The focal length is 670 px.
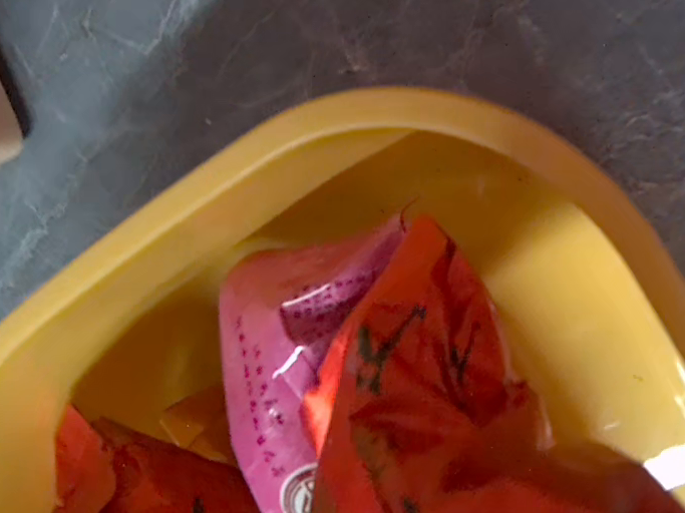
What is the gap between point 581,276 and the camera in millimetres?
161

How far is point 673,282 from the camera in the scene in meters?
0.092

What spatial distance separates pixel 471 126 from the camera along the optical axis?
3.86 inches

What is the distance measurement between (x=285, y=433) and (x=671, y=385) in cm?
9.2

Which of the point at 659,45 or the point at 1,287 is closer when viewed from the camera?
the point at 659,45

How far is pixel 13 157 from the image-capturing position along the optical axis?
0.235 metres

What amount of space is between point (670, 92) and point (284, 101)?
10.1 centimetres

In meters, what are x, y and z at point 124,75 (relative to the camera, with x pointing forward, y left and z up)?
(0.209, 0.061, 0.050)

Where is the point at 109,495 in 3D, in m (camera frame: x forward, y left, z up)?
(0.164, 0.048, -0.047)

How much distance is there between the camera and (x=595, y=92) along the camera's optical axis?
151 millimetres

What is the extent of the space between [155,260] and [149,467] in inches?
1.87

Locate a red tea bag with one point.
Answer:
[457,427]

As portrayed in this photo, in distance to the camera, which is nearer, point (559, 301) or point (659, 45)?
point (659, 45)

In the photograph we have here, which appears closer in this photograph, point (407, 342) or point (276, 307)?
point (407, 342)

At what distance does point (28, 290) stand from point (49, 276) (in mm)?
11

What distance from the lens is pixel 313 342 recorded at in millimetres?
136

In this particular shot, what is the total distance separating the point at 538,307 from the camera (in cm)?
16.8

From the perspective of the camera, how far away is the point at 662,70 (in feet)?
0.467
